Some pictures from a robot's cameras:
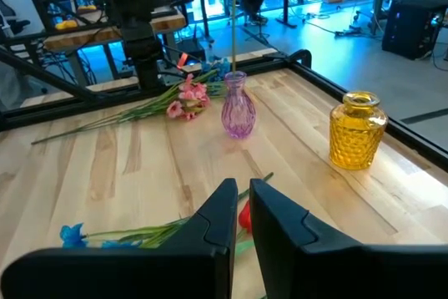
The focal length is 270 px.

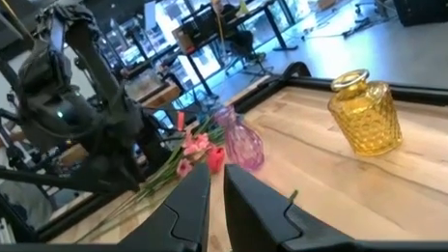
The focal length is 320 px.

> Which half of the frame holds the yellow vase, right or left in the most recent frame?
right
